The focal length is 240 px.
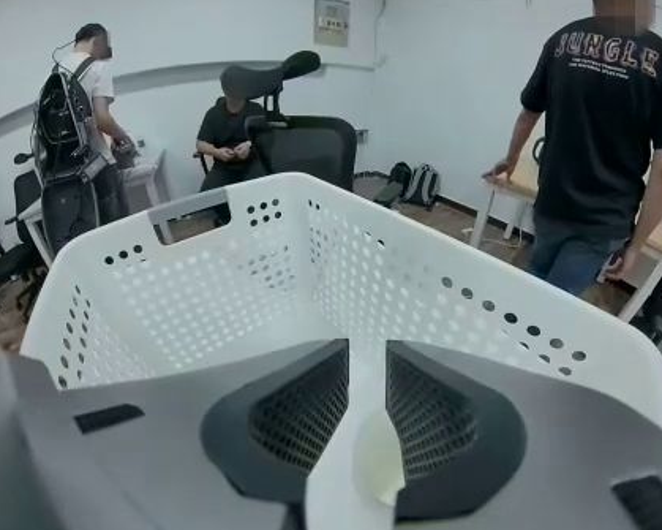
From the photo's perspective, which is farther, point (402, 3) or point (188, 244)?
point (402, 3)

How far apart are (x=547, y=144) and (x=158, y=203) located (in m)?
2.084

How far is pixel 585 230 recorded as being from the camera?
0.475 m

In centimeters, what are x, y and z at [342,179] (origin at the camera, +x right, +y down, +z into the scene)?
(3.6, -31.1, 84.1)

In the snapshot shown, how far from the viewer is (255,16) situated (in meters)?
1.531

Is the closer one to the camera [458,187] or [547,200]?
[547,200]

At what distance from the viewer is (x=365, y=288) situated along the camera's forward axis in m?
0.240

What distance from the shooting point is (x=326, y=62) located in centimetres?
208.9

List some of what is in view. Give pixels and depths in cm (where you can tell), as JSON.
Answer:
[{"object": "white perforated basket", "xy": [343, 266], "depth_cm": 26.0}, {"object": "cup", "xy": [378, 464]}]

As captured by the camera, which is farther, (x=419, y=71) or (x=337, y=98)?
(x=337, y=98)

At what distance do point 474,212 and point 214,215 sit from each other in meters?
2.756

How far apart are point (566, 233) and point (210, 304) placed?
935mm

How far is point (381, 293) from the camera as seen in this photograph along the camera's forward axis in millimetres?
222

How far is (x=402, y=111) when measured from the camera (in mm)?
2364

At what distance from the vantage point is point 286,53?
1.873 m

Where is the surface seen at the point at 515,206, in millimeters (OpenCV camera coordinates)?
(1638, -474, 1707)

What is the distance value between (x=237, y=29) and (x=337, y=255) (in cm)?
265.6

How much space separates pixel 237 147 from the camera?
166.1 cm
